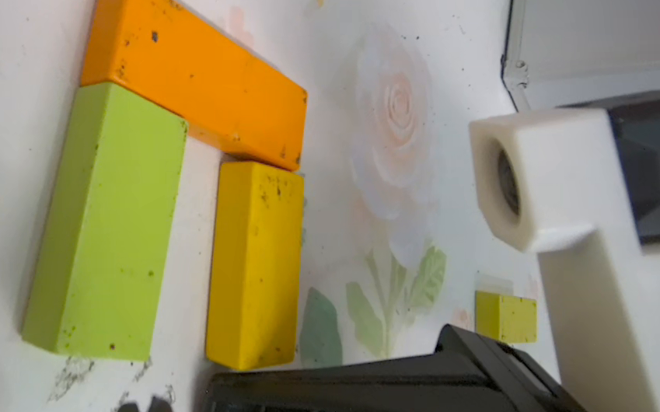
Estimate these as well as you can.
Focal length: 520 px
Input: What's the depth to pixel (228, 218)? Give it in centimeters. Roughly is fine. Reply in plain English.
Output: Seen from the camera, pixel (228, 218) lies at a depth of 17 centimeters.
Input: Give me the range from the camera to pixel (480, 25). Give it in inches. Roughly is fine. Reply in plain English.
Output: The distance between the lens and pixel (480, 25) is 16 inches.
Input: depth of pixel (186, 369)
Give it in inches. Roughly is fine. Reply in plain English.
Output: Pixel (186, 369) lies at roughly 6 inches from the camera.
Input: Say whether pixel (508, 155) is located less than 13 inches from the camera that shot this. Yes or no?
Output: yes
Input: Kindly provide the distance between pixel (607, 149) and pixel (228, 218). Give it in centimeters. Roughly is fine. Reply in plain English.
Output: Measured in 3D, the distance from pixel (607, 149) to pixel (228, 218) is 10 centimeters.
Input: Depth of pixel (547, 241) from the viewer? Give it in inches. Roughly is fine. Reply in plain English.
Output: Pixel (547, 241) sits 6 inches from the camera.
